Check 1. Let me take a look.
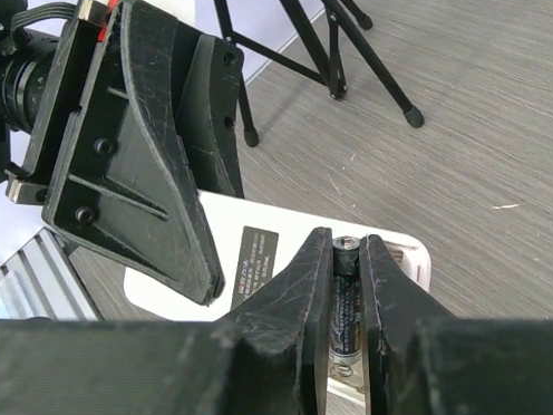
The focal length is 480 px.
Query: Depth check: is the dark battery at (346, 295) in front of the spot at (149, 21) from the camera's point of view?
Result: yes
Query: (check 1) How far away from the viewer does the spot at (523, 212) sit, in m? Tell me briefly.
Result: The depth of the spot at (523, 212) is 0.428 m.
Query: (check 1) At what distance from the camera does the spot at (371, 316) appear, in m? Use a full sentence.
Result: The camera sees the spot at (371, 316) at a depth of 0.083 m.
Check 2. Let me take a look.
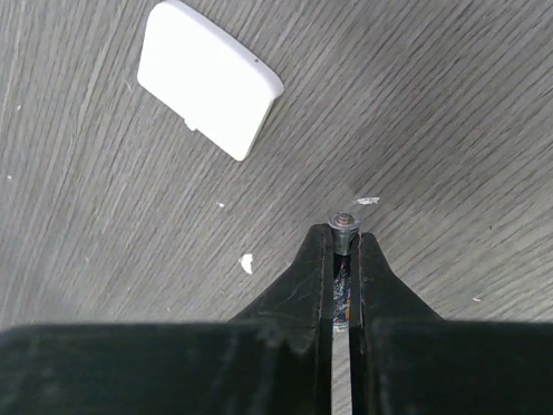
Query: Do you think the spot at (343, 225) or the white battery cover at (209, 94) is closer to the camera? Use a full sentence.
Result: Between the spot at (343, 225) and the white battery cover at (209, 94), the lens is nearest to the spot at (343, 225).
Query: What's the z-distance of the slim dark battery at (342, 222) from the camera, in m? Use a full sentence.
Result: The camera is separated from the slim dark battery at (342, 222) by 0.143 m.
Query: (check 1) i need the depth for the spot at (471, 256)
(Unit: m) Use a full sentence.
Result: The distance from the camera to the spot at (471, 256) is 0.433 m.
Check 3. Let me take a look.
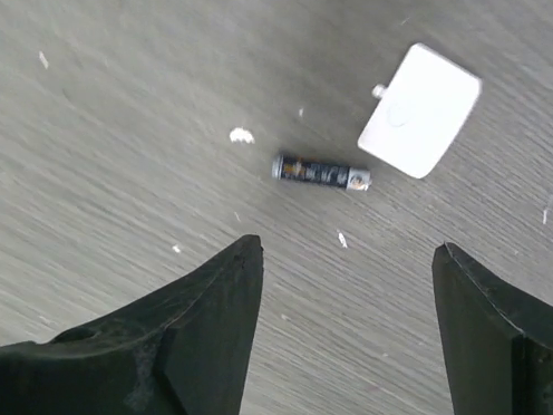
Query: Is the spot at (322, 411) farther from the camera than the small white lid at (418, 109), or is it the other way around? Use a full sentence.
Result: From the camera's viewpoint, the farther of the spot at (322, 411) and the small white lid at (418, 109) is the spot at (322, 411).
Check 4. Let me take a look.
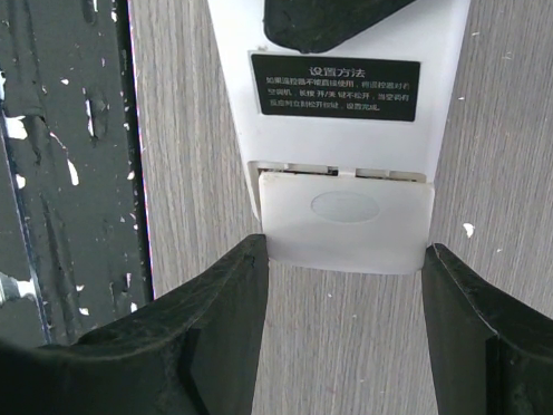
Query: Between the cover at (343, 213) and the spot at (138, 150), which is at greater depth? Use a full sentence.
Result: Depth comparison of the cover at (343, 213) and the spot at (138, 150): the farther is the spot at (138, 150).
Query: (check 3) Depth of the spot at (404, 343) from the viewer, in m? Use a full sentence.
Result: The photo places the spot at (404, 343) at a depth of 0.243 m.
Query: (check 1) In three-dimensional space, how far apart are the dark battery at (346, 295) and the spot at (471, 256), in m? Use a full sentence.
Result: The dark battery at (346, 295) and the spot at (471, 256) sit about 0.344 m from each other.
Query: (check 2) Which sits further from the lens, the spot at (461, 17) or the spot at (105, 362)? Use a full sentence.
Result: When the spot at (105, 362) and the spot at (461, 17) are compared by camera distance, the farther is the spot at (461, 17).
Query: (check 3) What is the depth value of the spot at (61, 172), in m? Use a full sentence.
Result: Along the camera's viewing axis, the spot at (61, 172) is 0.226 m out.
